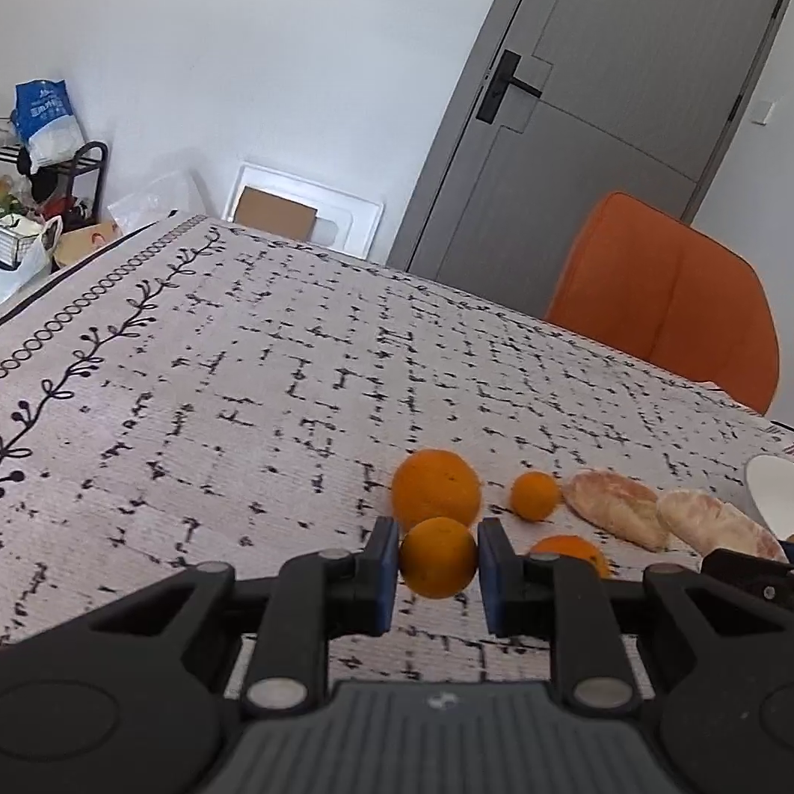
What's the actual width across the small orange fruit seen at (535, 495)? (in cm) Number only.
2.6
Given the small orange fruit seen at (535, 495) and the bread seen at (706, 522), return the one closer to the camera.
bread
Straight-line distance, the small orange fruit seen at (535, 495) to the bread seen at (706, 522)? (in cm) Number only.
8.4
